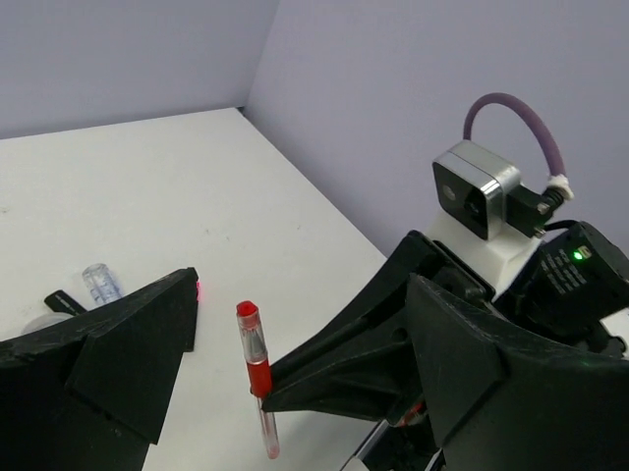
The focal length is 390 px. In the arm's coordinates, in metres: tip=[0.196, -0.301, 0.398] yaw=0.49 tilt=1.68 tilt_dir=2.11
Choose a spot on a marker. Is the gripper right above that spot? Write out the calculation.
Marker: at (252, 336)
Going straight down, the gripper lands at: (266, 331)
Error right in the picture ~ -0.007 m
Error up in the picture ~ -0.004 m
Picture right, in the arm's axes = (cos(yaw), sin(yaw)) = (cos(0.49), sin(0.49)) = (0.882, 0.471)
Picture up, in the arm's axes = (-sin(yaw), cos(yaw)) = (-0.471, 0.882)
Move = error right * picture right + error up * picture up = -0.007 * (0.882, 0.471) + (-0.004) * (-0.471, 0.882) = (-0.004, -0.007) m
Target = tip + move = (0.196, -0.301) + (-0.004, -0.007) = (0.192, -0.308) m
Distance to move = sqrt((-0.004)**2 + (-0.007)**2) = 0.008 m
Lined up (within 0.02 m)? 0.008 < 0.02, so yes
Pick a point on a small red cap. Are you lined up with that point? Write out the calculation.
Small red cap: at (246, 308)
Going straight down, the gripper lands at: (266, 331)
Error right in the picture ~ -0.013 m
Error up in the picture ~ 0.003 m
Picture right, in the arm's axes = (cos(yaw), sin(yaw)) = (cos(0.49), sin(0.49)) = (0.882, 0.471)
Picture up, in the arm's axes = (-sin(yaw), cos(yaw)) = (-0.471, 0.882)
Move = error right * picture right + error up * picture up = -0.013 * (0.882, 0.471) + 0.003 * (-0.471, 0.882) = (-0.013, -0.003) m
Target = tip + move = (0.196, -0.301) + (-0.013, -0.003) = (0.183, -0.304) m
Distance to move = sqrt((-0.013)**2 + (-0.003)**2) = 0.013 m
Lined up (within 0.02 m)? 0.013 < 0.02, so yes
